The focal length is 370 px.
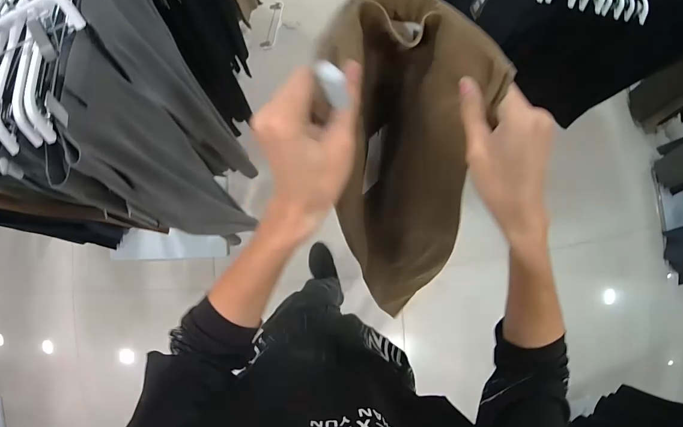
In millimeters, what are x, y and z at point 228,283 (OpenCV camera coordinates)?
(-109, 68, 342)

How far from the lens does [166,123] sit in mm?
681

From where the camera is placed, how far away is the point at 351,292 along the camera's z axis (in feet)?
5.271

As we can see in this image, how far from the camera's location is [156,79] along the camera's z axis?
2.146ft

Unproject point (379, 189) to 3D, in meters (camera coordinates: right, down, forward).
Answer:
(0.057, -0.036, 0.553)

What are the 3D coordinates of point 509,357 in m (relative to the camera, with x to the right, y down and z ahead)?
(0.206, 0.175, 0.391)

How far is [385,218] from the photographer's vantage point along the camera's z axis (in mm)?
607

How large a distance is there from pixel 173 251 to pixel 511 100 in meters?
1.642

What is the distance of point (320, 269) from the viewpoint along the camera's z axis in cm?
159.5

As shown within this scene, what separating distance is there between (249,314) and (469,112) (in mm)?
277

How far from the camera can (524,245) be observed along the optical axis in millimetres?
276

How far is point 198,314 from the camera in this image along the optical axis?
373 mm

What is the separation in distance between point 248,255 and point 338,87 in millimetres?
179

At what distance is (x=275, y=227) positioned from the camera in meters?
0.315

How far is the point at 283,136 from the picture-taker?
0.262 m
